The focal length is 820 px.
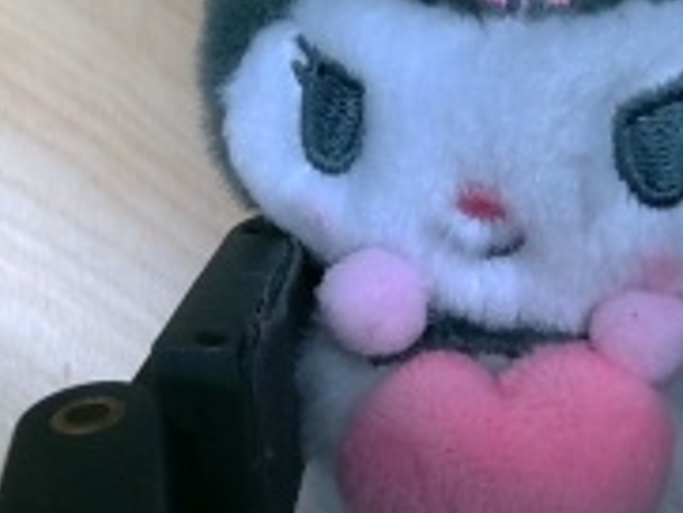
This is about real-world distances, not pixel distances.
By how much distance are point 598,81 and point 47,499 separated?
0.05 meters

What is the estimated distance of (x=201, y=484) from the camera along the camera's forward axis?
7.6 cm

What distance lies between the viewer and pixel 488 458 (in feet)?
0.23

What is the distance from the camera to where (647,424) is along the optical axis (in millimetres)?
72

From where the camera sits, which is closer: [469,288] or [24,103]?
[469,288]

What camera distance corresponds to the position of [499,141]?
0.07 meters

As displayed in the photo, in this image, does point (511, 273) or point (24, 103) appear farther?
point (24, 103)

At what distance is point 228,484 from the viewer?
0.247 feet

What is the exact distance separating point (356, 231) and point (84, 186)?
0.398 feet

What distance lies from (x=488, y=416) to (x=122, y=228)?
127 millimetres

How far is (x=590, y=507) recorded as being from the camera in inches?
2.74

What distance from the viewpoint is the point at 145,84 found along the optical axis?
0.18 m

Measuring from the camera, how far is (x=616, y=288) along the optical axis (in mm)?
71

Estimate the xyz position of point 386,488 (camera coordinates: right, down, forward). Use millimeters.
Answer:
(4, 21, 75)

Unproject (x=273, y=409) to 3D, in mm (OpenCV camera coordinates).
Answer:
(-6, 14, 79)

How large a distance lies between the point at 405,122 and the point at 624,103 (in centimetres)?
1.8

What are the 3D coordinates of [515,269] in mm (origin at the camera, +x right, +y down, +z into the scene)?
(16, 1, 72)

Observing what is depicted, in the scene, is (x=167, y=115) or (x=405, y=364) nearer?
(x=405, y=364)

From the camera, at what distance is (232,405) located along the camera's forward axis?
7.3 cm

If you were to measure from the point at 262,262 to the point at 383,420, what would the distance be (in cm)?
2.0
